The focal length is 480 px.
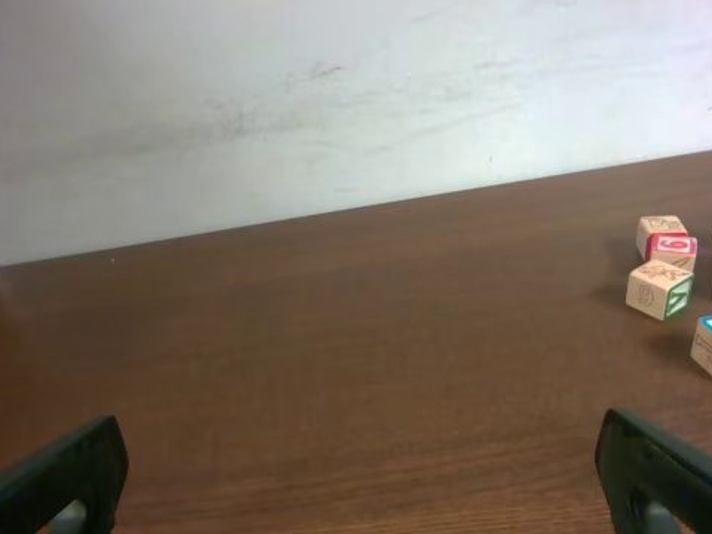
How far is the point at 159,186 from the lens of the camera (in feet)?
2.08

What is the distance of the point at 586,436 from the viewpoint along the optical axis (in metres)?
0.28

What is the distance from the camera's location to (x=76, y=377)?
422mm

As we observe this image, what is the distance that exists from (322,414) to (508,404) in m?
0.12

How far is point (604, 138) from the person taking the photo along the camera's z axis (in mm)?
600

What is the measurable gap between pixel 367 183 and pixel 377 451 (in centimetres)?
40.0

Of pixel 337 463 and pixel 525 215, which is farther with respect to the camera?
pixel 525 215

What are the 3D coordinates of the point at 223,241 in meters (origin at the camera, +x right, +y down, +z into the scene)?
(-0.168, -0.033, 0.614)

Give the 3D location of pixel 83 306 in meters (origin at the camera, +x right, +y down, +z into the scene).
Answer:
(-0.299, 0.043, 0.533)

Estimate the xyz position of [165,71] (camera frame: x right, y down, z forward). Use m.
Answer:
(-0.222, -0.227, 0.563)

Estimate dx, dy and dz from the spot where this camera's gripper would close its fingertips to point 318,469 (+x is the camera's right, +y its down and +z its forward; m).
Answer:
(-0.024, 0.091, 0.201)

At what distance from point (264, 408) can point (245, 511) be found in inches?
3.15

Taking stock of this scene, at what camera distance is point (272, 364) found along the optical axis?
1.285 feet

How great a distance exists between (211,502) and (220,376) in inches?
4.58

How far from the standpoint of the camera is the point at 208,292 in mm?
509

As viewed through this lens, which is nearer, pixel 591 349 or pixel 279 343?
pixel 591 349

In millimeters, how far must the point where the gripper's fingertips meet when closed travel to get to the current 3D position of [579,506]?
212

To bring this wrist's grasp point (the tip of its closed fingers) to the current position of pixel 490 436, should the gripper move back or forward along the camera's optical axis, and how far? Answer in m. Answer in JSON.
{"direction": "forward", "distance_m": 0.199}

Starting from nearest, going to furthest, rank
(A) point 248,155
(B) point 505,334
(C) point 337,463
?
(C) point 337,463
(B) point 505,334
(A) point 248,155

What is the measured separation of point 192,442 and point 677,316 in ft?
1.20

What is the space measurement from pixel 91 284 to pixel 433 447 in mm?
468

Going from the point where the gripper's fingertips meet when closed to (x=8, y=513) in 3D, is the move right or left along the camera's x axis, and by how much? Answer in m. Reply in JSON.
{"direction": "left", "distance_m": 0.048}

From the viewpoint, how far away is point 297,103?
57.9cm

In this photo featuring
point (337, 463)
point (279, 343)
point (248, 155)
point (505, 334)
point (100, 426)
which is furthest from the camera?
point (248, 155)

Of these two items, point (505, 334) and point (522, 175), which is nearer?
point (505, 334)

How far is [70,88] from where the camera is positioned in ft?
1.88

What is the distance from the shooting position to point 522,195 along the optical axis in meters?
0.58
